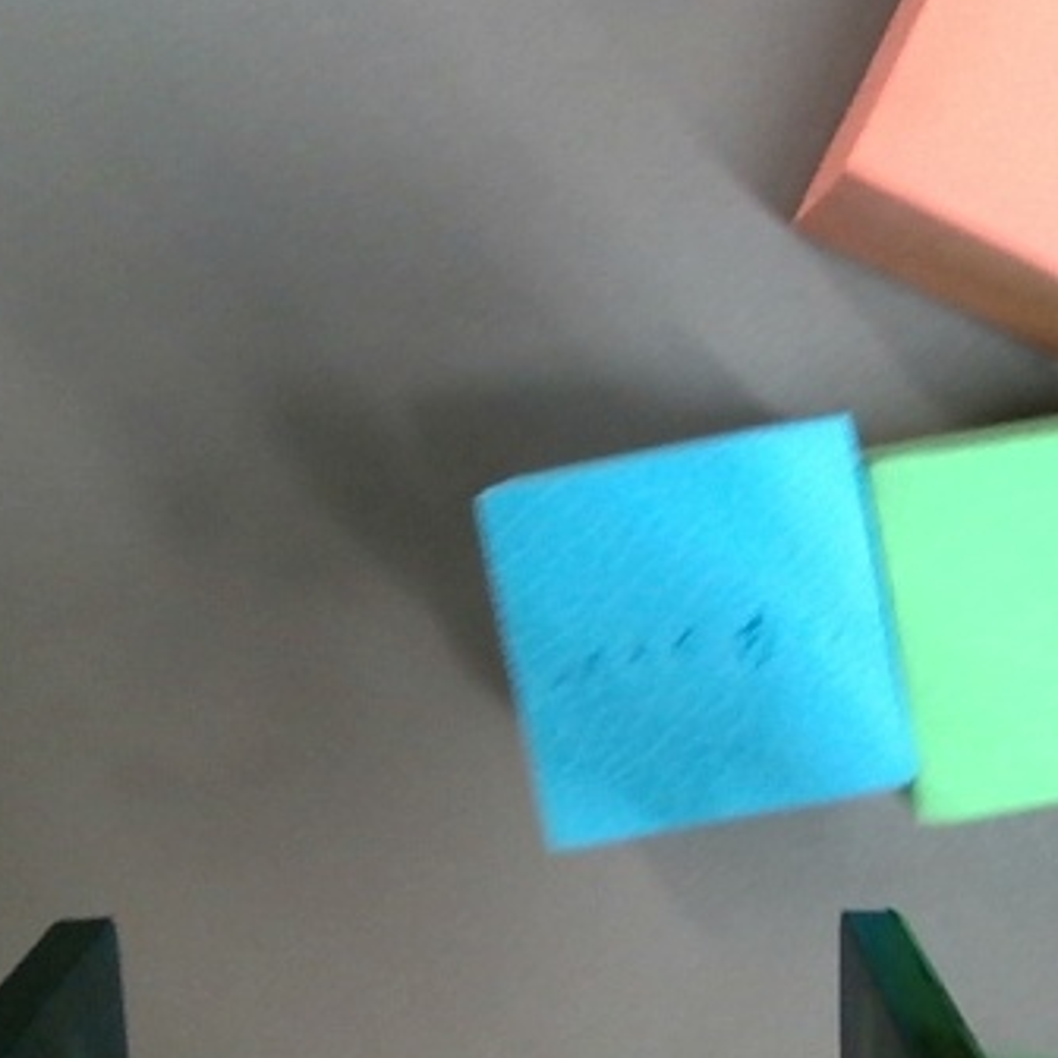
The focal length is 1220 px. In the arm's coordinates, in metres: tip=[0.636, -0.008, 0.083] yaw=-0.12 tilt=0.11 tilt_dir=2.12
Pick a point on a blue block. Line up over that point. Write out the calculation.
Blue block: at (697, 625)
Where the gripper would land: (538, 767)
Gap right in the image ≈ 0.030 m
Gap up in the image ≈ 0.038 m
Image right, in the arm's axes = (cos(yaw), sin(yaw)) = (cos(-0.12), sin(-0.12)) = (0.993, -0.120)
Image up, in the arm's axes = (-sin(yaw), cos(yaw)) = (0.120, 0.993)
Move = gap right × image right + gap up × image up = 0.030 × (0.993, -0.120) + 0.038 × (0.120, 0.993) = (0.034, 0.034) m
Goal = tip + move = (0.636, -0.008) + (0.034, 0.034) = (0.670, 0.026) m
Distance to move = √(0.034² + 0.034²) = 0.048 m
Lined up before moving (within 0.02 m)? 0.048 ≥ 0.02, so no
